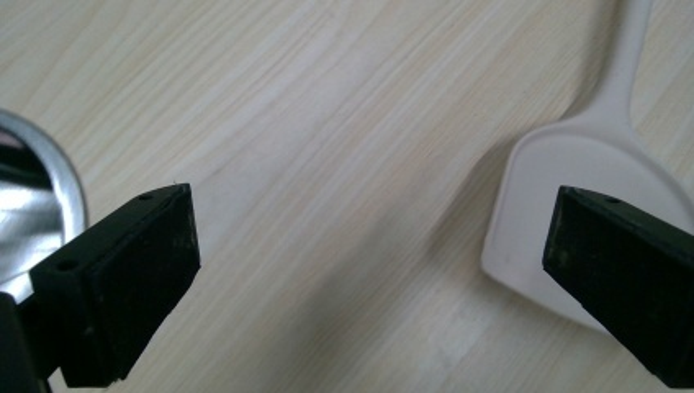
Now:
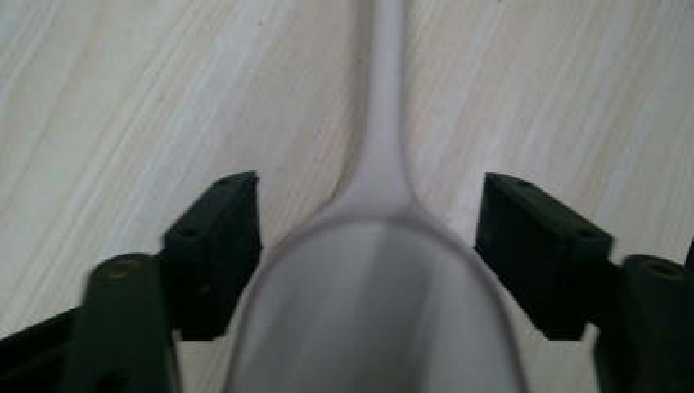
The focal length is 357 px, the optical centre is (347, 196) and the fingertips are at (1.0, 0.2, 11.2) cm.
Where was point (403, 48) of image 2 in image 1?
[647, 17]
